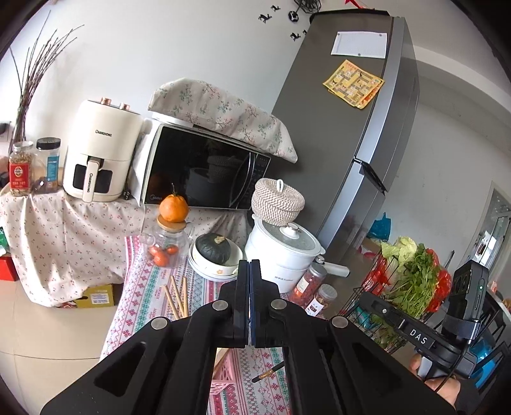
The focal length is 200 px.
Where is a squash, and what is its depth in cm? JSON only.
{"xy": [213, 247], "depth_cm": 53.9}
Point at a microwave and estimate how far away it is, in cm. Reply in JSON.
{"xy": [215, 170], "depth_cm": 65.7}
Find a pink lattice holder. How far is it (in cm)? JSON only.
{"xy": [226, 375], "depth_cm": 24.1}
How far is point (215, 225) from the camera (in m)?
0.816
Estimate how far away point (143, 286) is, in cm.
41.8
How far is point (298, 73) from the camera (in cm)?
87.8
